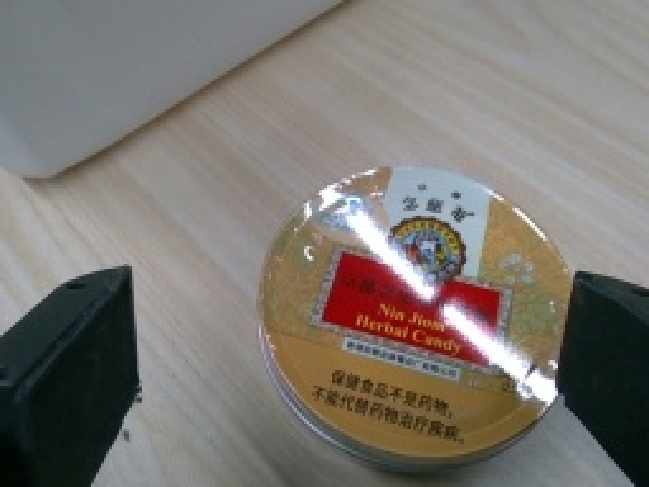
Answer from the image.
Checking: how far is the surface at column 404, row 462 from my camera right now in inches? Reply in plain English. The depth is 4.3 in.
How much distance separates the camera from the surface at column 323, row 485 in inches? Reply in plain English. About 5.0 in.
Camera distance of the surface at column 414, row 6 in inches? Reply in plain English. Maybe 8.3 in.
